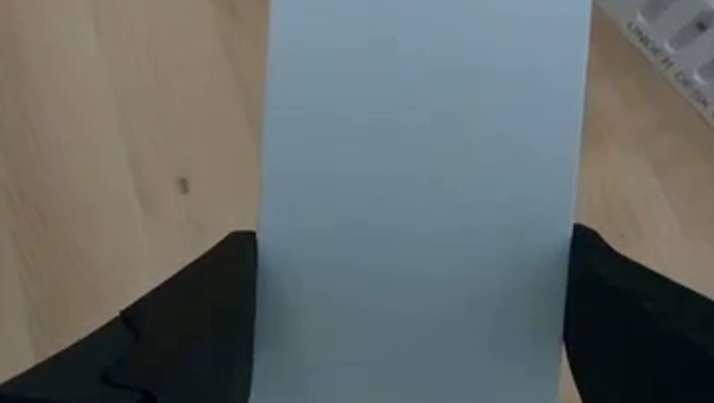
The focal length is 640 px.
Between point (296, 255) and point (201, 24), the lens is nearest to point (296, 255).
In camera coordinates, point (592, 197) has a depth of twenty-three centimetres.
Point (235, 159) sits twenty-three centimetres from the camera.
